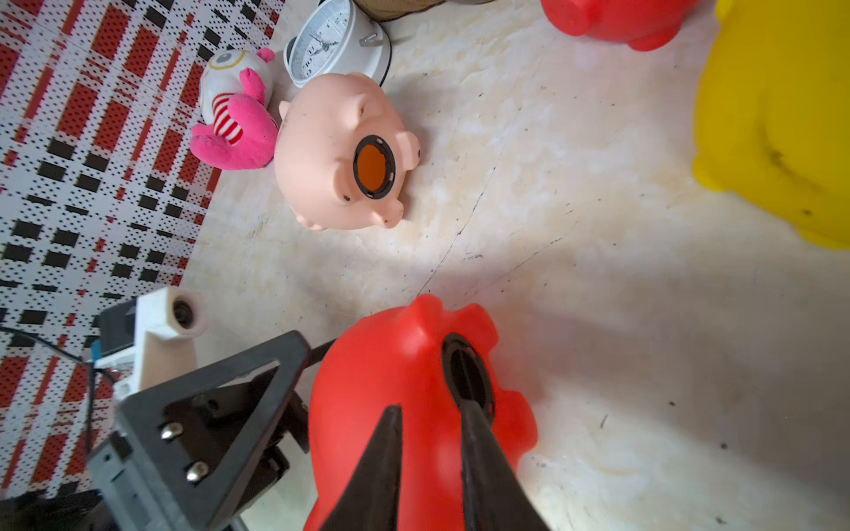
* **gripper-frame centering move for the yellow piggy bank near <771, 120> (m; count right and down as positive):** 0.12, -0.08
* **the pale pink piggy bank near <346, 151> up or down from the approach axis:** up
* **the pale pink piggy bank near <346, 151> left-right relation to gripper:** left
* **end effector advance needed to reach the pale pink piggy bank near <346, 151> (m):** 0.16
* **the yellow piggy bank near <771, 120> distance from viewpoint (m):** 0.10
